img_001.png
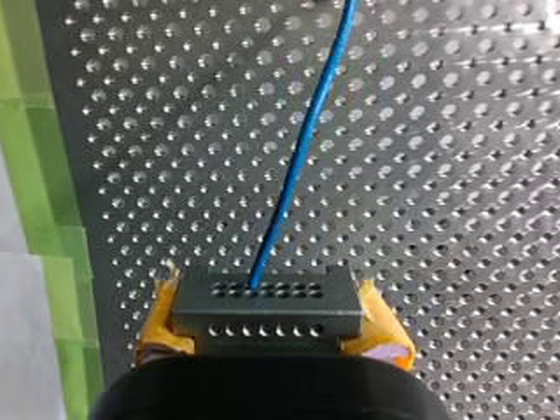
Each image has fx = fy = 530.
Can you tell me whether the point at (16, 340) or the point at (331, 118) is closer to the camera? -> The point at (331, 118)
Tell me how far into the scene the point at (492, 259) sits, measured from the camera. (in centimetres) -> 38.8 centimeters
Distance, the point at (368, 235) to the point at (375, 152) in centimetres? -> 6.2 centimeters
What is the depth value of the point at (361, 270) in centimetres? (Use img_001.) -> 40.2 centimeters
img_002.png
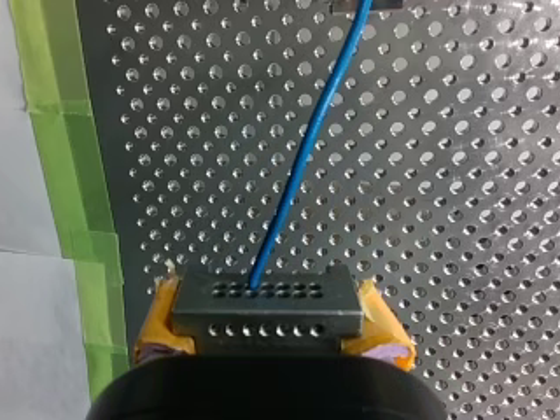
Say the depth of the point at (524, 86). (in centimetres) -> 33.1 centimeters
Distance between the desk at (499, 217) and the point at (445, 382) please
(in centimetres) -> 14.2 centimeters
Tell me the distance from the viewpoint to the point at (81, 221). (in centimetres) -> 41.2 centimeters
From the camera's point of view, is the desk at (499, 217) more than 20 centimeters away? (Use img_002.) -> Yep
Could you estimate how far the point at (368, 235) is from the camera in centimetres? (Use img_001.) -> 39.0 centimeters
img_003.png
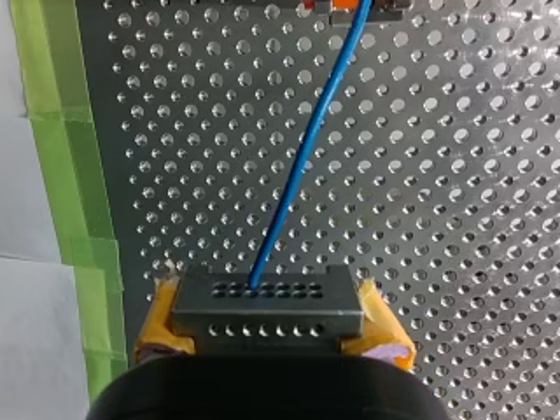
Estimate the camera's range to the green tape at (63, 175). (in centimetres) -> 40.0 centimeters
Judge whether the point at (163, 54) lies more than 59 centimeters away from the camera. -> Nope
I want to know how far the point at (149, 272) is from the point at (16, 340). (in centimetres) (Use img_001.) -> 15.3 centimeters
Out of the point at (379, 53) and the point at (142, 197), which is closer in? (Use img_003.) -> The point at (379, 53)
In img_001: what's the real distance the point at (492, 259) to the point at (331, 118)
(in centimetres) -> 15.6 centimeters
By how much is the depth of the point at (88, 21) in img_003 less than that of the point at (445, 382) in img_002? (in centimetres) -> 5.9 centimeters
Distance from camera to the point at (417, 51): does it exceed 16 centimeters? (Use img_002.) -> Yep
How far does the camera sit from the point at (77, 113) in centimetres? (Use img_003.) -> 38.1 centimeters
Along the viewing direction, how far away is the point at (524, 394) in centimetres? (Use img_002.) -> 40.7 centimeters
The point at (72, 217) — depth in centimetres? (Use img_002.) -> 41.2 centimeters
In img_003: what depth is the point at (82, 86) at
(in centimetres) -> 37.4 centimeters
